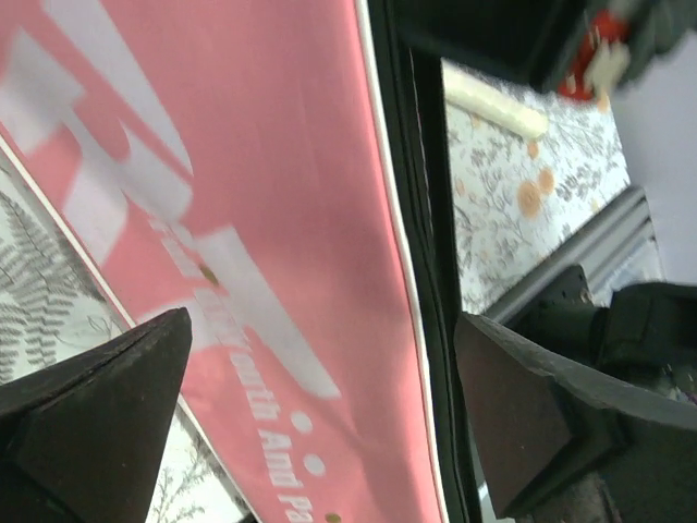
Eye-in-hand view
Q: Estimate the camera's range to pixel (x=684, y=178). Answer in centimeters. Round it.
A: 62 centimeters
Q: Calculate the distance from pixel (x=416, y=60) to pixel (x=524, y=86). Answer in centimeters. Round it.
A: 3 centimeters
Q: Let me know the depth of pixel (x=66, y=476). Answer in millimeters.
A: 79 millimeters
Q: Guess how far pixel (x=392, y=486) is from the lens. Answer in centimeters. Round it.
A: 21 centimeters
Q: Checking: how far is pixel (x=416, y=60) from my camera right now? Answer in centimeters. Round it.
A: 13 centimeters
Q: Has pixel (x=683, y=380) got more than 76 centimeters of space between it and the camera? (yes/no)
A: no
